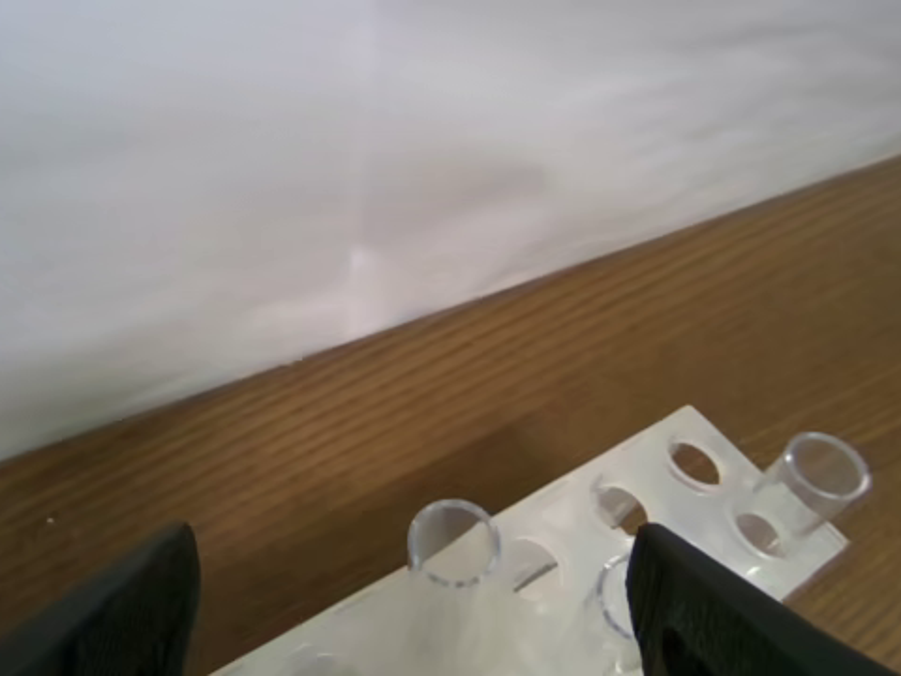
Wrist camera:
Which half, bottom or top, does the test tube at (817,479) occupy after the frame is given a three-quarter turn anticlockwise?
bottom
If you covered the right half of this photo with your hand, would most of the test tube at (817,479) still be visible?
no
